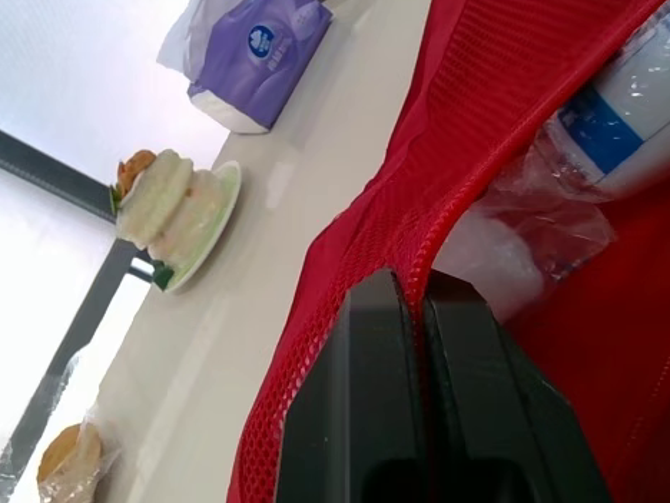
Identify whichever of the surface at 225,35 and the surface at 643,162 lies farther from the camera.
surface at 225,35
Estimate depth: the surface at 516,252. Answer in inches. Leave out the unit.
5.3
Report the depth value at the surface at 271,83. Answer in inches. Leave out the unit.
18.4
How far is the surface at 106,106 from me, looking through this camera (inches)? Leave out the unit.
28.3
